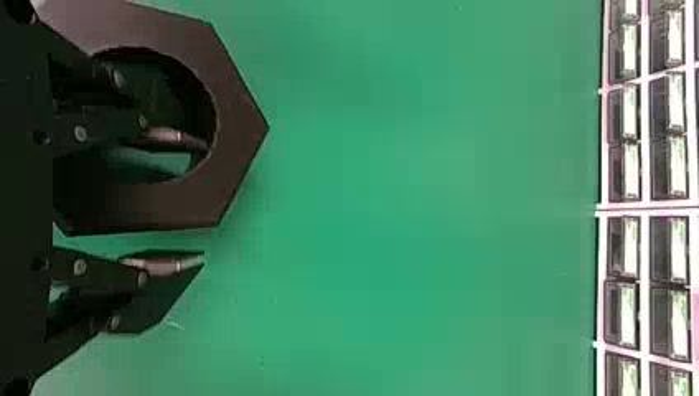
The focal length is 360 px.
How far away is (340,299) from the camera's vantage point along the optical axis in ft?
0.778

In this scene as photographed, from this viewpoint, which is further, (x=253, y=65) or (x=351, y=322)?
(x=351, y=322)

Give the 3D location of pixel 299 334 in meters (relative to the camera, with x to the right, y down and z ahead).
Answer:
(-0.032, 0.082, 0.219)

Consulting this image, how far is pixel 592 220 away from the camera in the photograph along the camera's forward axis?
0.452 m

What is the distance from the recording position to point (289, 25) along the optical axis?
227mm

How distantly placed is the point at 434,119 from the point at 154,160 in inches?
8.33

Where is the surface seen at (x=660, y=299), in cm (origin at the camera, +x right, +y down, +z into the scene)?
(34.0, 10.8, 38.7)

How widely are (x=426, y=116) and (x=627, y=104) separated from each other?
1.094 feet

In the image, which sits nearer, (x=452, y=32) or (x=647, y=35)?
(x=452, y=32)

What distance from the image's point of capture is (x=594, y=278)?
1.462 ft

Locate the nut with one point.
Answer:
(241, 131)

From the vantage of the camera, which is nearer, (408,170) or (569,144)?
(408,170)

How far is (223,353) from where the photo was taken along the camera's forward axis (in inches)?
7.63

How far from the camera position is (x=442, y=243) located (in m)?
0.296

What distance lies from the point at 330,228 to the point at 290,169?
0.047 meters

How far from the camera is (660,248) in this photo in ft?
1.298

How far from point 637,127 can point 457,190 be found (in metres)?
0.300

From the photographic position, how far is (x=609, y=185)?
0.452m
